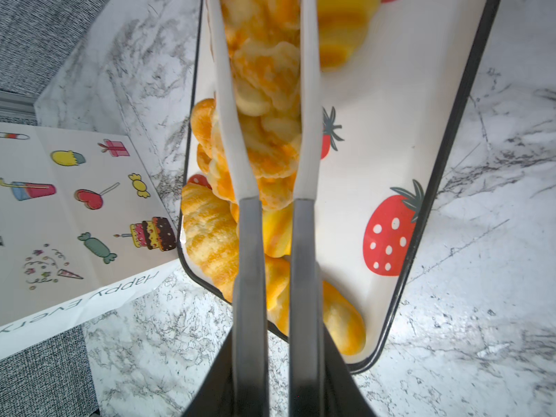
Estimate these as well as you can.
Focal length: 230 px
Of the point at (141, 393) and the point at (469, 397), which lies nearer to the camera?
the point at (469, 397)

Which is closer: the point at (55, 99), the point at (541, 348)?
the point at (541, 348)

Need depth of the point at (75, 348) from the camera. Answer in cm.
59.8cm

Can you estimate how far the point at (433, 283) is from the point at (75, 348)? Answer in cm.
79.7cm

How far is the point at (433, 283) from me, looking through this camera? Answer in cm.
19.0cm

